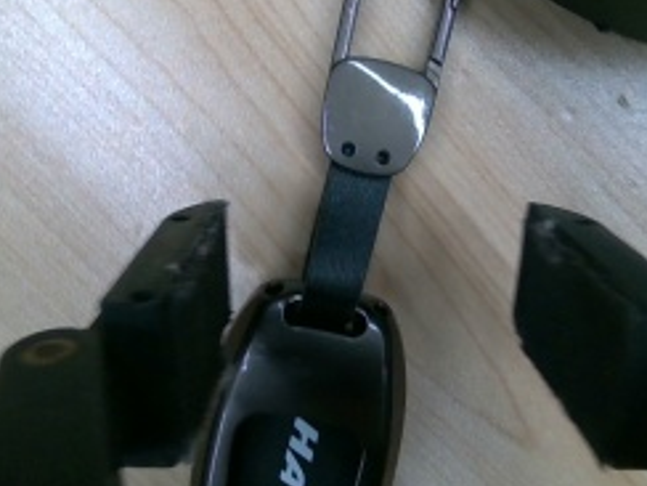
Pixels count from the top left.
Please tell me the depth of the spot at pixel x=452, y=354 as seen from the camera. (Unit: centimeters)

The spot at pixel x=452, y=354 is at a depth of 12.8 centimetres.

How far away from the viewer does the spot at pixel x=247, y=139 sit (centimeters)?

The range from the camera to the spot at pixel x=247, y=139 is 11.8 centimetres.

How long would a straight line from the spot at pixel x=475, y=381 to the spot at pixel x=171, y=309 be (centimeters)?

The vector from the spot at pixel x=475, y=381 to the spot at pixel x=171, y=309 has a length of 8.3 centimetres.

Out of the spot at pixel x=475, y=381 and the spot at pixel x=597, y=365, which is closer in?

Of the spot at pixel x=475, y=381 and the spot at pixel x=597, y=365, the shallower in depth is the spot at pixel x=597, y=365.

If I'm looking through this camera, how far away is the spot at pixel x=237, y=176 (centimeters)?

Measured from the camera, the spot at pixel x=237, y=176 is 12.0 centimetres away.

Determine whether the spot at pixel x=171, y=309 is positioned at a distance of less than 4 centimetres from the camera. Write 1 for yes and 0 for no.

0

